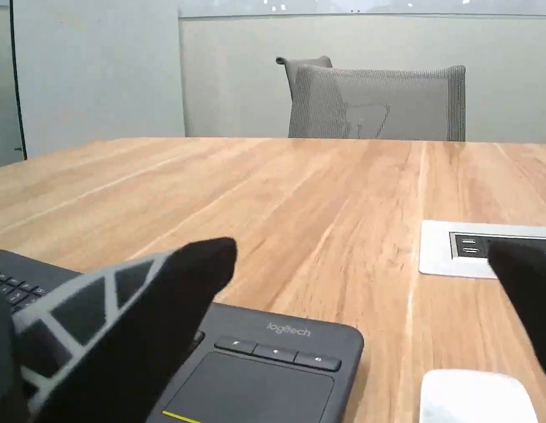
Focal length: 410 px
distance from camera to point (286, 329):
0.265 m
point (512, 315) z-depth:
0.277 m
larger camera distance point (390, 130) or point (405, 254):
Point (390, 130)
